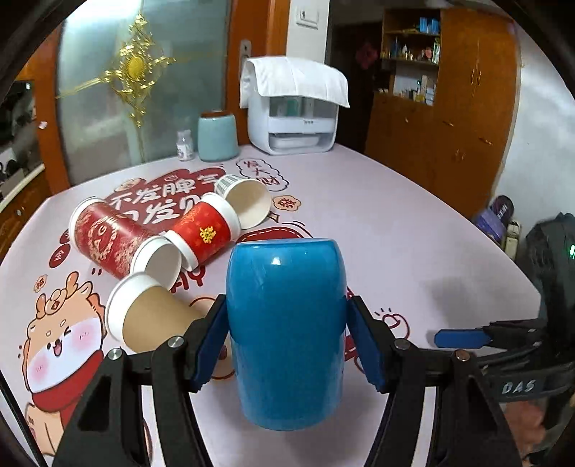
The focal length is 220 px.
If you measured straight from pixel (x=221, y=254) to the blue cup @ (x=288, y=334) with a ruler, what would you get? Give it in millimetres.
202 mm
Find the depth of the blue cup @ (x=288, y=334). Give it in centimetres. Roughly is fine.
9 cm
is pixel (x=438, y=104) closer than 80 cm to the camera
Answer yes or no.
no
